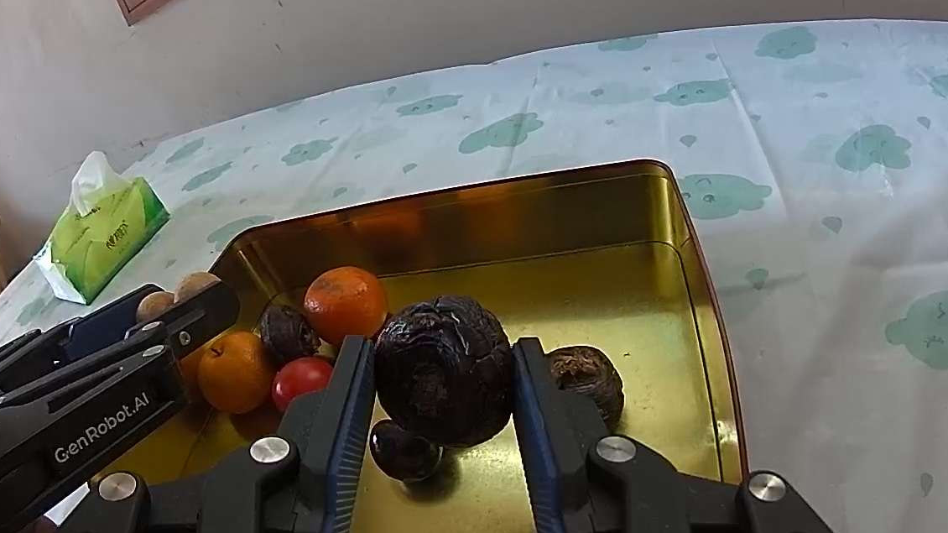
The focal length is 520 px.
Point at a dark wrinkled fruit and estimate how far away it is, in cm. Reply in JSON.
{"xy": [441, 356], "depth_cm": 11.0}
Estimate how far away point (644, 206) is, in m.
0.23
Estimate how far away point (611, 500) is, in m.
0.07
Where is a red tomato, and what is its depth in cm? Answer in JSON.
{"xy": [306, 375], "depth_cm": 21.1}
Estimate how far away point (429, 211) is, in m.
0.26
